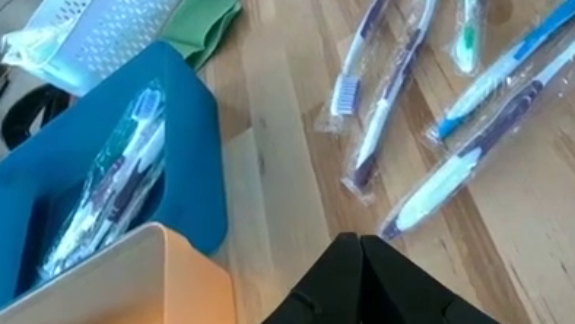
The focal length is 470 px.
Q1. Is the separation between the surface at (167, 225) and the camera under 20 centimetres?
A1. No.

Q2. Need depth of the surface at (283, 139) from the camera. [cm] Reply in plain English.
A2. Seen from the camera, the surface at (283, 139) lies at a depth of 36.0 centimetres.

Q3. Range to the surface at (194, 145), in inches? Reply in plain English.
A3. Along the camera's viewing axis, the surface at (194, 145) is 14.1 inches out.

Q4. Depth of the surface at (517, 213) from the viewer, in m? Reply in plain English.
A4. Looking through the camera, the surface at (517, 213) is about 0.230 metres away.

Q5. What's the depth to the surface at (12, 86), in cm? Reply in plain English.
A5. From the viewpoint of this photo, the surface at (12, 86) is 374.6 centimetres away.

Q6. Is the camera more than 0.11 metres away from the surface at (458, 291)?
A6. Yes.

